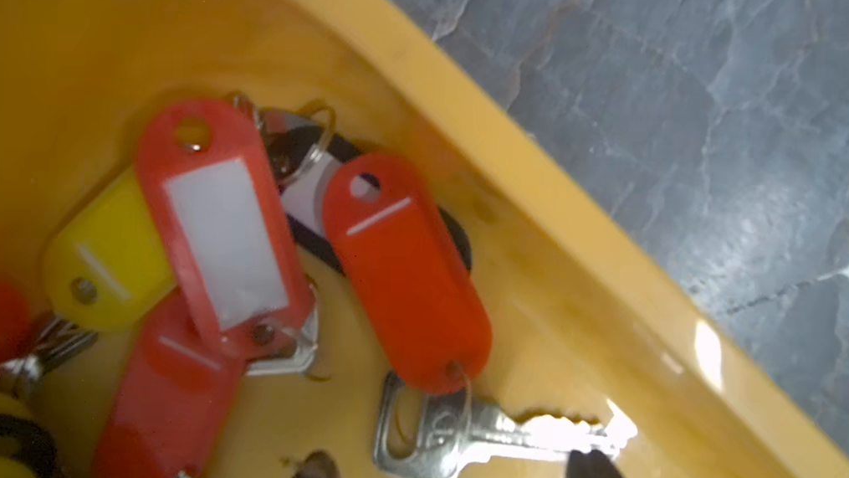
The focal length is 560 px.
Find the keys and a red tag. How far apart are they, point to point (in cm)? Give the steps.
Keys: at (220, 249), depth ≈ 10.4 cm
Red tag: at (407, 276), depth ≈ 11.2 cm
Difference in the image plane ≈ 3.5 cm
Depth difference = 11.2 - 10.4 = 0.8 cm
Straight-line distance = √(difference in the image plane² + depth difference²) = √(3.5² + 0.8²) = 3.6 cm
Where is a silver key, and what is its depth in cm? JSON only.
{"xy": [473, 437], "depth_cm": 11.9}
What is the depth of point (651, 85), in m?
0.125
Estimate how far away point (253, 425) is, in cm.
11.8
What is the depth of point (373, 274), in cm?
11.2
